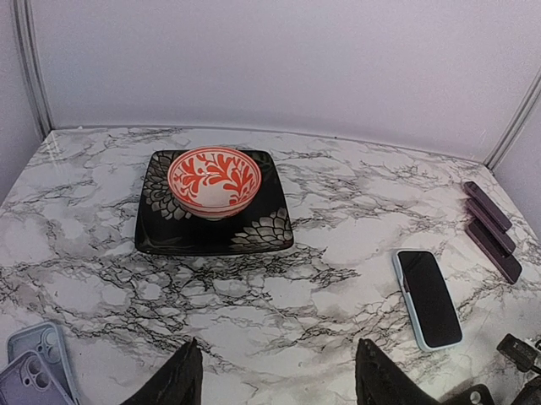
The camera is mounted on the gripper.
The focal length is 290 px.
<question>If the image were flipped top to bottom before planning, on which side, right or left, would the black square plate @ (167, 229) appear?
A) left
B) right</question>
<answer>A</answer>
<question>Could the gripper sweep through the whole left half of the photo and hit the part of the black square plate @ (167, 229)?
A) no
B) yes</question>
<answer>B</answer>
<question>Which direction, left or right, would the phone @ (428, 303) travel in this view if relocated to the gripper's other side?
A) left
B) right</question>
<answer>A</answer>
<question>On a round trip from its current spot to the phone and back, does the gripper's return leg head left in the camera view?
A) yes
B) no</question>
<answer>A</answer>
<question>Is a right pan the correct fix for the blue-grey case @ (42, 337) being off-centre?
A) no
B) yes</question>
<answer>A</answer>
